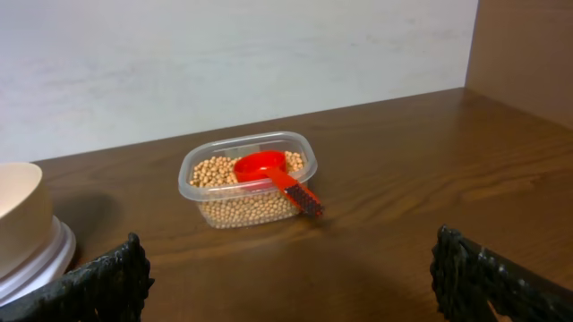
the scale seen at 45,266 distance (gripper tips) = 32.6 centimetres.
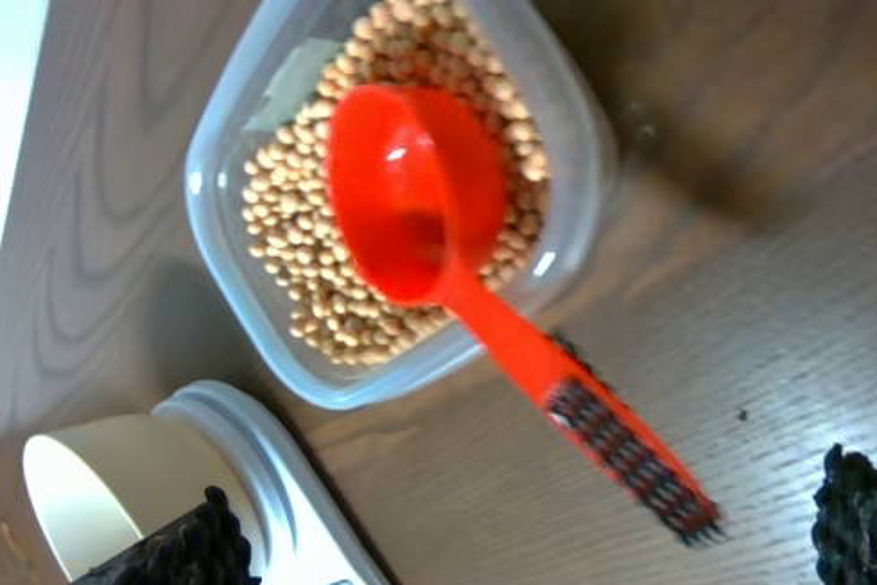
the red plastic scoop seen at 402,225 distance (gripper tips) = 12.3 centimetres.
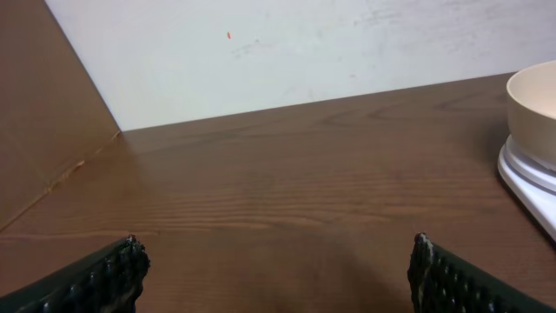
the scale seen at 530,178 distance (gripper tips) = 29.7 centimetres.
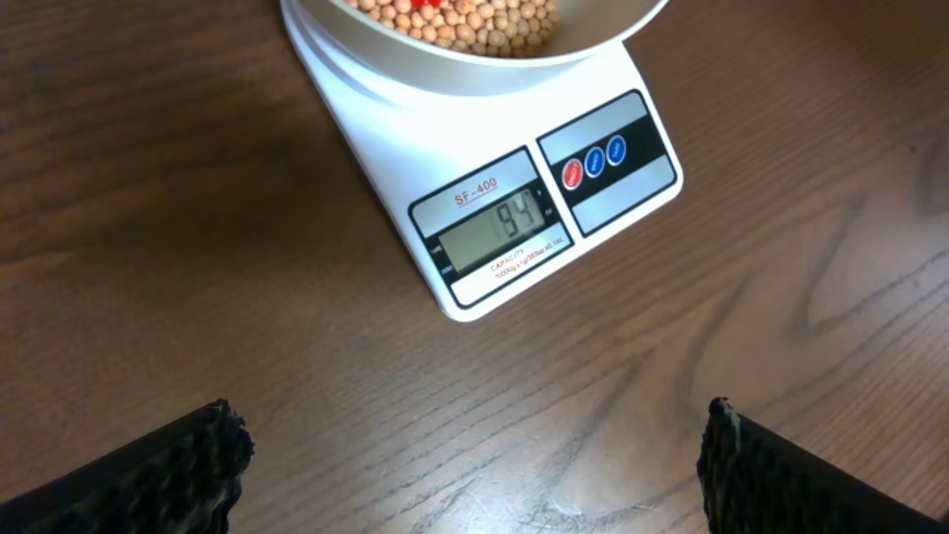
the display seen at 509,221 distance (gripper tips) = 14.7 centimetres.
